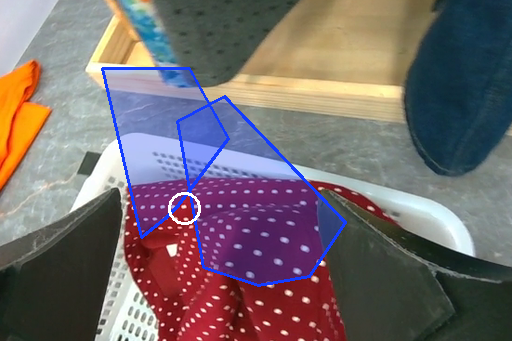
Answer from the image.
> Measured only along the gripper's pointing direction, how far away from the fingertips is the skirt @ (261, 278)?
1.0 centimetres.
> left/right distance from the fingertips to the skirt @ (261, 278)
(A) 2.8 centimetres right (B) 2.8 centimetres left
A
